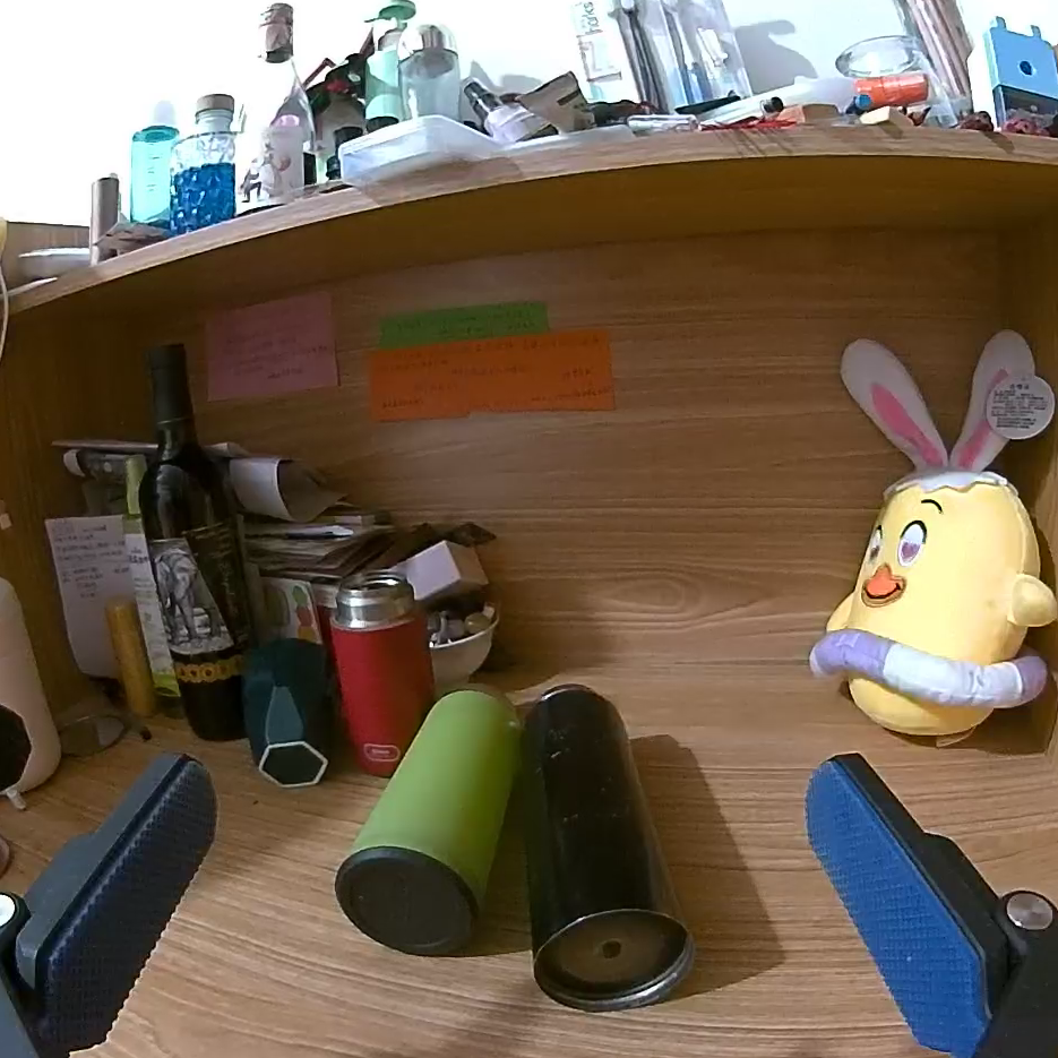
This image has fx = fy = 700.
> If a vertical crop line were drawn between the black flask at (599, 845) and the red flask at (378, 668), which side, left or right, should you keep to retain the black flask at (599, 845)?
right
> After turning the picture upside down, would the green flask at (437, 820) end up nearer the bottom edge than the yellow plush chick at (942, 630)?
no
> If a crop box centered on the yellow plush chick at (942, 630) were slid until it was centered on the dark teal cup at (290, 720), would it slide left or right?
left
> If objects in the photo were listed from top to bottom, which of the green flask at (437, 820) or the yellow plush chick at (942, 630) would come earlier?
the yellow plush chick
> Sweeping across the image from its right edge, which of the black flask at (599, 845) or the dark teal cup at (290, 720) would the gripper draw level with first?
the black flask
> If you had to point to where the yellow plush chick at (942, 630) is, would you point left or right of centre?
right
